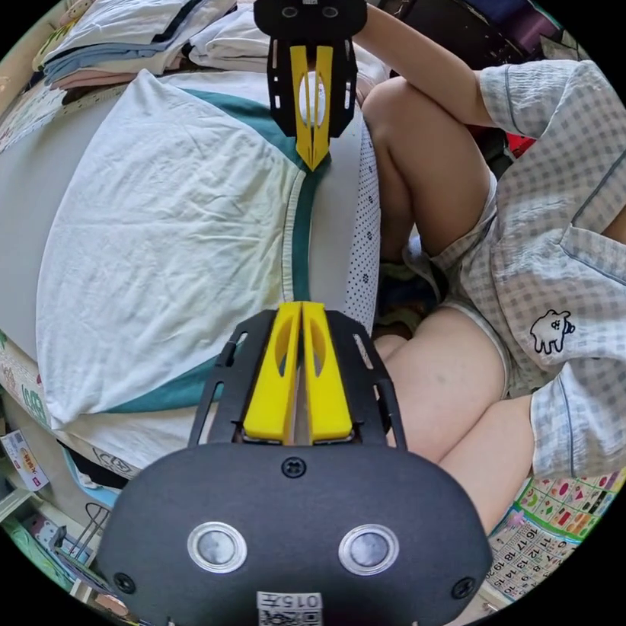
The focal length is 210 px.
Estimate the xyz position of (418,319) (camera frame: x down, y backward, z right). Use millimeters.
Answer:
(22, -596, 315)

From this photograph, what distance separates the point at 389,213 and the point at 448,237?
0.465 ft

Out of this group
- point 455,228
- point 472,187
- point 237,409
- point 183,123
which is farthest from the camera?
point 455,228

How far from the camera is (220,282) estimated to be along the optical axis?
0.194m

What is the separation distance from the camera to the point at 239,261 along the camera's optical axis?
0.650 feet

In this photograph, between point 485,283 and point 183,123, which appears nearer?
point 183,123

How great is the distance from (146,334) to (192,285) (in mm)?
72

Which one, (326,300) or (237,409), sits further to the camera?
(326,300)

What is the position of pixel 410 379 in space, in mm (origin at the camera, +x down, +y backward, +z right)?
(81, -236, 117)

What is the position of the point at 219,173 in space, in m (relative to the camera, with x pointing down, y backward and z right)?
(-0.156, -0.192, -0.104)

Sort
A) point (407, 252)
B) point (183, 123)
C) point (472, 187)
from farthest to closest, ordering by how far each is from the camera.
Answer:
point (407, 252) → point (472, 187) → point (183, 123)

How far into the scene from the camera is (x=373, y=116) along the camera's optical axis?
258 mm

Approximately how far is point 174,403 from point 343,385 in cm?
18.9

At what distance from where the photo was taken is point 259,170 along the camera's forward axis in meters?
0.202

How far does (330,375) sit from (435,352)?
240 millimetres

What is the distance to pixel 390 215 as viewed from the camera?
1.451 ft

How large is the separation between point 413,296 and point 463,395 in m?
0.456

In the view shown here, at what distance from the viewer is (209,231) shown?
191 millimetres

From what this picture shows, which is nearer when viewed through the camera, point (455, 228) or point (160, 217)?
point (160, 217)

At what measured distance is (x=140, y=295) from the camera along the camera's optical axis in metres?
0.175

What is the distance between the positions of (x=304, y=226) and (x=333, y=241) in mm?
37

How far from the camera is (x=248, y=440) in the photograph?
0.062m

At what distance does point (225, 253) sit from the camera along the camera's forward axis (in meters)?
0.195
